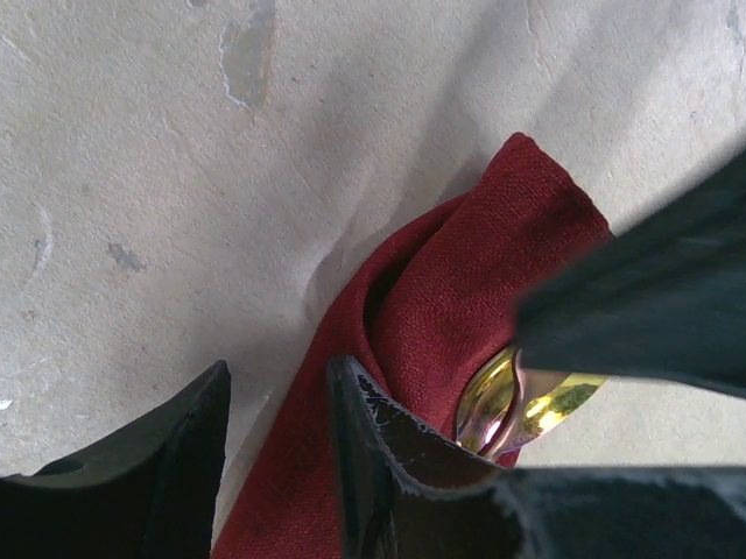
> Need the left-right offset of the cloth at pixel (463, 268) wrt the fingertips.
right 0.050 m
> Need the left-right offset of the shiny spoon bowl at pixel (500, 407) wrt the fingertips.
right 0.069 m
> How far must you still advance to be level with the cloth?
~0.016 m
> What's the depth of the shiny spoon bowl in this frame?
~0.163 m
